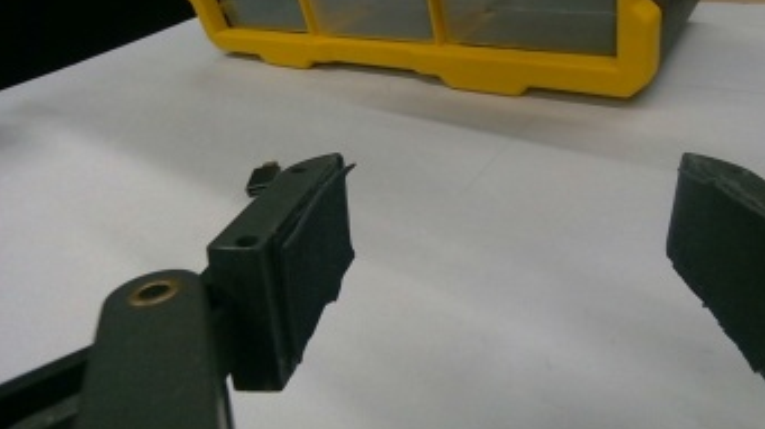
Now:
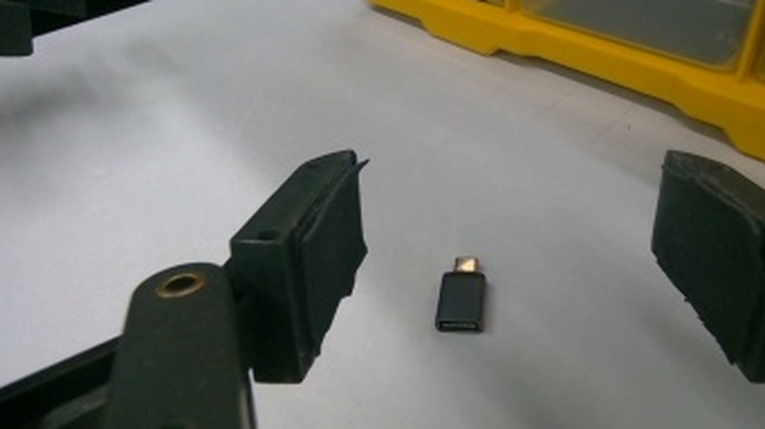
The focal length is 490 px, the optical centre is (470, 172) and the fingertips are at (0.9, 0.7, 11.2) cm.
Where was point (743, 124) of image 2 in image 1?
[448, 70]
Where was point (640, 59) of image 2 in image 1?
[388, 46]
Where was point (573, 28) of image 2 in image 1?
[352, 36]
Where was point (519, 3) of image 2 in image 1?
[317, 28]
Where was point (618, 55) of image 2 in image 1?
[375, 46]
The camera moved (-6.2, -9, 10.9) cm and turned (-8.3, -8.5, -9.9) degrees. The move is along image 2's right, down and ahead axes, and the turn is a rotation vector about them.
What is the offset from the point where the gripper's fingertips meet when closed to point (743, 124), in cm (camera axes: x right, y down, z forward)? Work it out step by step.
Same point in image 1: (448, 70)
Lens distortion: small
With the camera's turn undone = (448, 70) rotated by (8.3, 8.5, 9.9) degrees = (546, -4)
Disparity in x = 546 − 743 = -197 px
Pixels from centre = 546 − 470 = 76 px
Depth = (focal length × move right − pixels from centre × move ahead) / disparity = (490 × (-6.2) − 76 × 10.9) / (-197) = (-3038 − 828.4) / (-197) = -3866.4 / (-197) = 19.6 cm
Right of the camera = (x − centre x) × depth / focal length = (743 − 470) × 19.6 / 490 = 10.9 cm
Down from the camera = (y − centre y) × depth / focal length = (124 − 172) × 19.6 / 490 = -1.9 cm
From the fingertips = (right, down, depth) − fingertips = (10.9, -1.9, 19.6) − (0.9, 0.7, 11.2) = (10.0, -2.6, 8.4) cm
Would the fingertips close on that exact spot? no
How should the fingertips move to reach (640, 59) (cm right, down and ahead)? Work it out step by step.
Same point in image 1: (388, 46)
Lens distortion: small
With the camera's turn undone = (388, 46) rotated by (8.3, 8.5, 9.9) degrees = (489, -38)
Disparity in x = 489 − 640 = -151 px
Pixels from centre = 489 − 470 = 19 px
Depth = (focal length × move right − pixels from centre × move ahead) / disparity = (490 × (-6.2) − 19 × 10.9) / (-151) = (-3038 − 207.1) / (-151) = -3245.1 / (-151) = 21.5 cm
Right of the camera = (x − centre x) × depth / focal length = (640 − 470) × 21.5 / 490 = 7.5 cm
Down from the camera = (y − centre y) × depth / focal length = (59 − 172) × 21.5 / 490 = -5.0 cm
From the fingertips = (right, down, depth) − fingertips = (7.5, -5.0, 21.5) − (0.9, 0.7, 11.2) = (6.6, -5.7, 10.3) cm
Would the fingertips close on that exact spot? no
